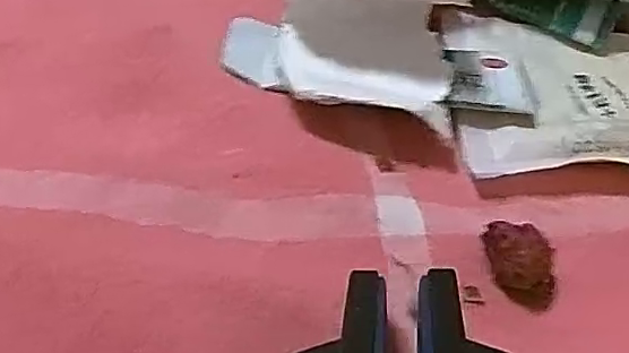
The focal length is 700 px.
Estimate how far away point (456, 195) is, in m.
0.155
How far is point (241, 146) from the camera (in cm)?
14.7
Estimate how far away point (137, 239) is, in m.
0.123
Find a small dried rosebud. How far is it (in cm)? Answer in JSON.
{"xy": [518, 261], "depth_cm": 14.3}
